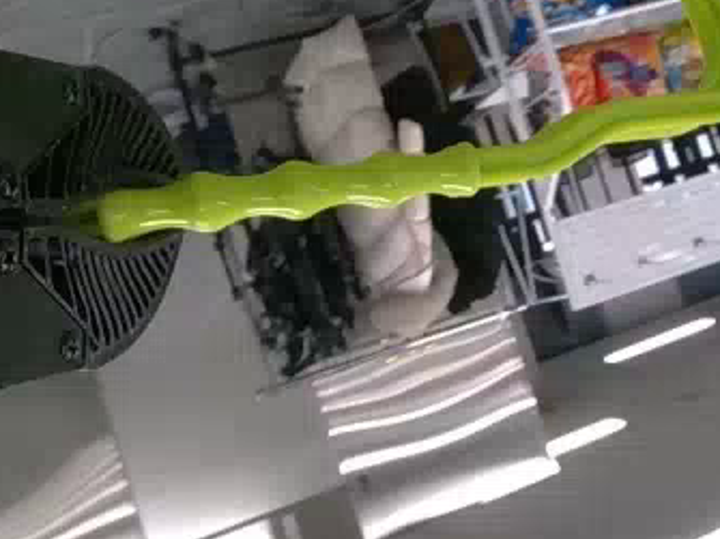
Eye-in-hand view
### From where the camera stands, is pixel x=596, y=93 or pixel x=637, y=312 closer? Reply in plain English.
Pixel x=596, y=93 sits closer.

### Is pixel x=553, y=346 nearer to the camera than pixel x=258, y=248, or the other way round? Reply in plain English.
Pixel x=258, y=248 is closer.

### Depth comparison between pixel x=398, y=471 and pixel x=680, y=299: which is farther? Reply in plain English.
It's pixel x=680, y=299.

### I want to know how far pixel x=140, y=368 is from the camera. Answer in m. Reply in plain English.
4.21 m.

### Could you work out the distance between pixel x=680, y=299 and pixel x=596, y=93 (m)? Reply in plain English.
Somewhere around 8.31 m.

